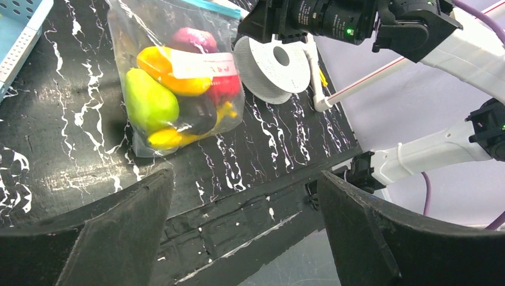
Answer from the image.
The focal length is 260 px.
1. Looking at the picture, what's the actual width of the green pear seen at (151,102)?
approx. 7.6 cm
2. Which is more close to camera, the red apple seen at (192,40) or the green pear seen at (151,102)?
the green pear
